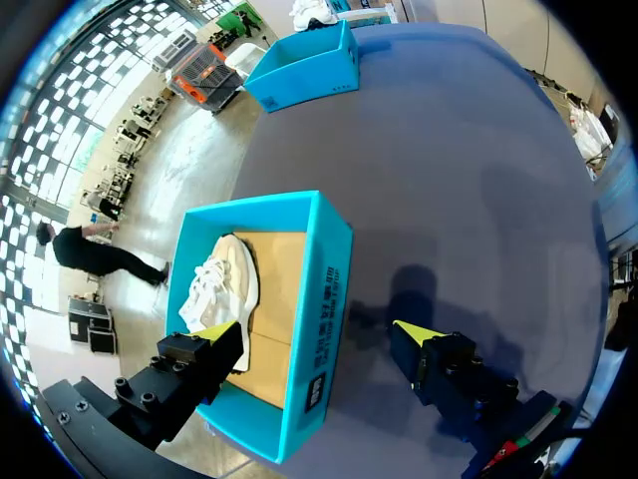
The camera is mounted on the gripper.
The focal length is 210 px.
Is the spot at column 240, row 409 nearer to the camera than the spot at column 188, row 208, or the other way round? Should be the spot at column 240, row 409.
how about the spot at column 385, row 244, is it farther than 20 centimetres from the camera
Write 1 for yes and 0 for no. 1
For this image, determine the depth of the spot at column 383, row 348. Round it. Roughly 29 centimetres from the viewpoint.
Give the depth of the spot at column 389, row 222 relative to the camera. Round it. Close to 34 centimetres.
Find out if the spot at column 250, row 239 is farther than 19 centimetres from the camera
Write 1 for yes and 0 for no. 1
